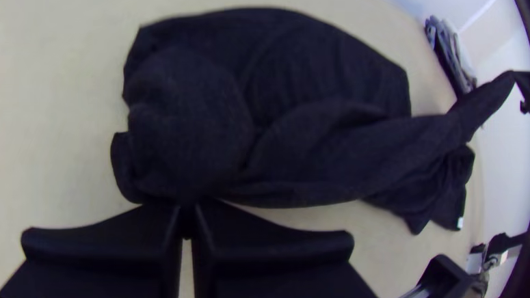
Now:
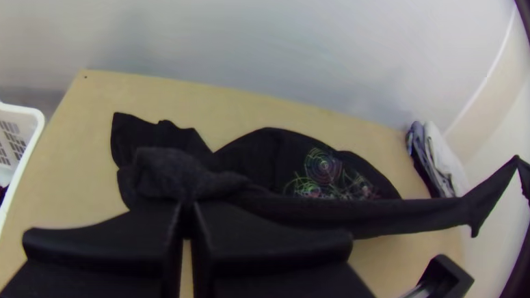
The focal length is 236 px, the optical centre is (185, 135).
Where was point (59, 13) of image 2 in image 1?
out of view
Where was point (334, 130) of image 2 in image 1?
[364, 3]
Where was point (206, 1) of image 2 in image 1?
out of view
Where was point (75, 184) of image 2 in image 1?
[17, 106]
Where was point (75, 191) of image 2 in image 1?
[18, 117]
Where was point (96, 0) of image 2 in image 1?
out of view
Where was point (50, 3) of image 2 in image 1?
out of view
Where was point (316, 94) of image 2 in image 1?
out of view
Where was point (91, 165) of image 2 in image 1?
[38, 66]
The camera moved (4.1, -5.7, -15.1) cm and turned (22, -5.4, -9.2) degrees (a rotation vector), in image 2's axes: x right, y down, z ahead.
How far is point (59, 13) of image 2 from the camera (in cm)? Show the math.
Same point in image 1: out of view, so can't triangulate
Depth by eye ≈ 43.8 cm
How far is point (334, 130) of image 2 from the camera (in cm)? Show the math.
Same point in image 1: (364, 3)
Lens distortion: too large to triangulate
Depth by eye ≈ 47.1 cm
